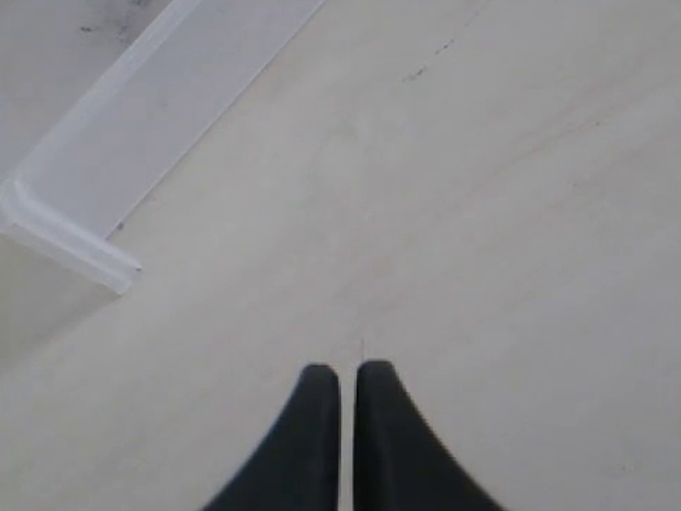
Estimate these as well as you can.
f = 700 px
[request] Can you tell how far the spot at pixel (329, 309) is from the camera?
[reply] Estimated at 26.6cm.
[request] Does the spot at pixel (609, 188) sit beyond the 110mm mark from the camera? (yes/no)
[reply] Yes.
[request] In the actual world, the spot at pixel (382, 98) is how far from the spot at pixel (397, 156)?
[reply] Around 3.3cm.
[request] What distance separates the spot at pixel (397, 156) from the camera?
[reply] The camera is 28.1cm from the spot at pixel (397, 156).
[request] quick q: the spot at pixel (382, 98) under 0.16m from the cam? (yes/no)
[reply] No.
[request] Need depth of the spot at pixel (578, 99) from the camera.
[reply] 24.8cm or so.
